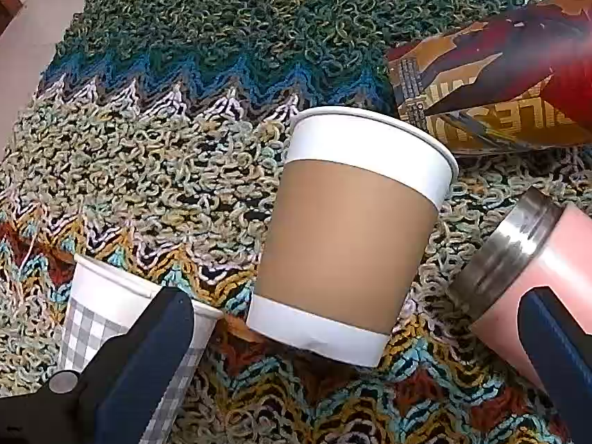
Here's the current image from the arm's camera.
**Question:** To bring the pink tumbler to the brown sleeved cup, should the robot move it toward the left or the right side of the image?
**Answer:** left

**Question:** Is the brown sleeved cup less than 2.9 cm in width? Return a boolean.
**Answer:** false

